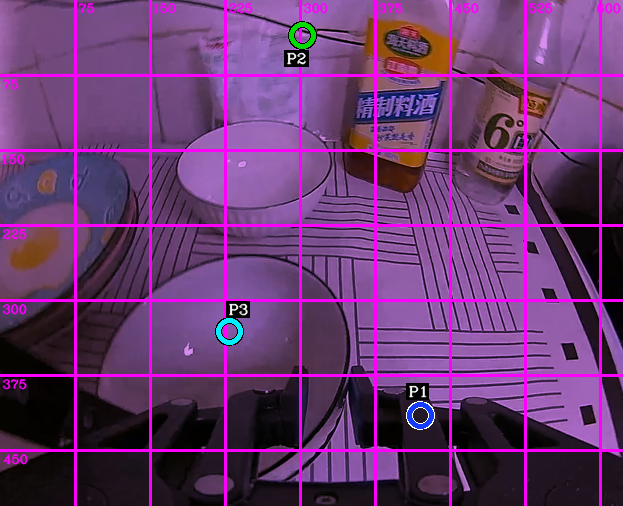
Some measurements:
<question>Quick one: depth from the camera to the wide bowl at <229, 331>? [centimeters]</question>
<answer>The wide bowl at <229, 331> sits about 17.1 cm away.</answer>
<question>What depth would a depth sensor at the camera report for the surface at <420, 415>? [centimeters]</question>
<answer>The surface at <420, 415> sits about 8.1 cm away.</answer>
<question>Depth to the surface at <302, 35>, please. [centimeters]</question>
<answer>Around 30.1 cm.</answer>
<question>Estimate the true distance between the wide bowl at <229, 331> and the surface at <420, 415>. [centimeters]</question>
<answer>Roughly 11.1 cm in a straight line.</answer>
